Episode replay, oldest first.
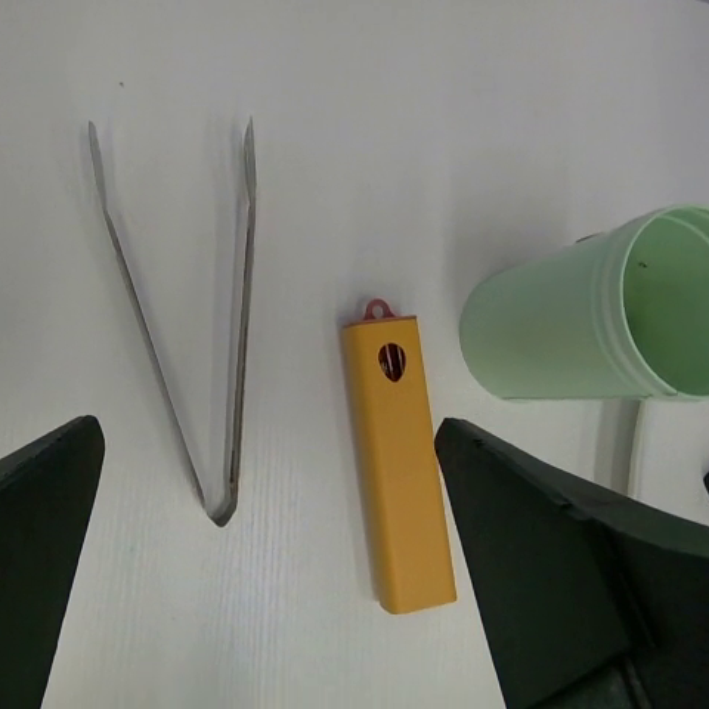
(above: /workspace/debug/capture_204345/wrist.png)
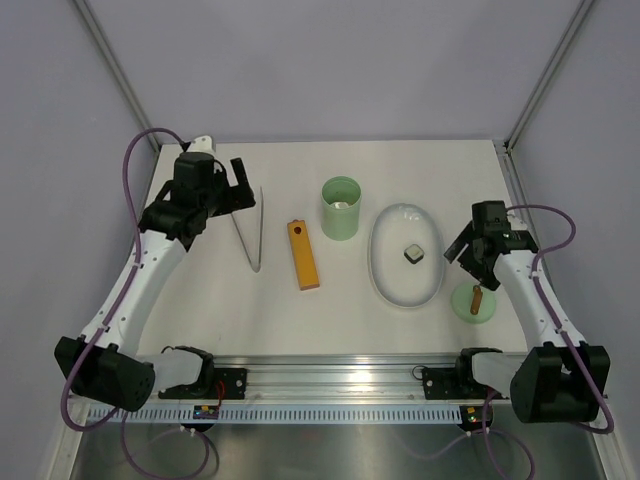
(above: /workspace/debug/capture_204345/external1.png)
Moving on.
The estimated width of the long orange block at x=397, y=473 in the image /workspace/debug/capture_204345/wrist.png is 54 millimeters.
